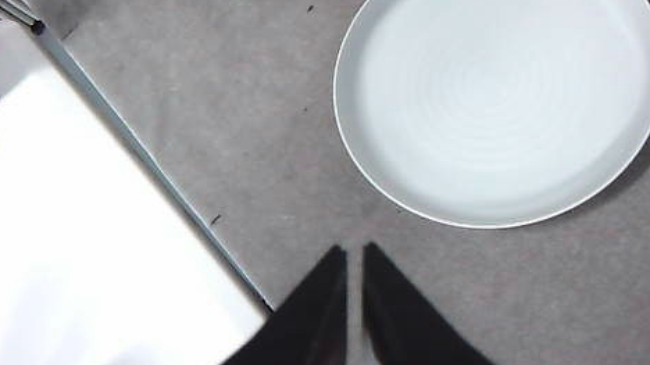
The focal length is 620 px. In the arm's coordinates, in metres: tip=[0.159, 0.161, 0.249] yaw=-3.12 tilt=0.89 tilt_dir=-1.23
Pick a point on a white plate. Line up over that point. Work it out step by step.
White plate: pixel (499, 71)
Spot straight below the gripper: (514, 363)
Gap right in the picture: about 0.009 m (as if seen from straight overhead; perspective puts the point's pixel left of the landing spot)
Gap up in the picture: about 0.160 m
Picture right, in the arm's axes = (cos(yaw), sin(yaw)) = (cos(-3.12), sin(-3.12)) = (-1.000, -0.022)
Picture up, in the arm's axes = (-sin(yaw), cos(yaw)) = (0.022, -1.000)
Move = gap right * picture right + gap up * picture up = 0.009 * (-1.000, -0.022) + 0.160 * (0.022, -1.000) = (-0.005, -0.160) m
Target = tip + move = (0.159, 0.161) + (-0.005, -0.160) = (0.154, 0.001) m
Distance to move = sqrt((-0.005)^2 + (-0.160)^2) = 0.160 m
Already lined up (within 0.02 m)? 0.160 >= 0.02, so no
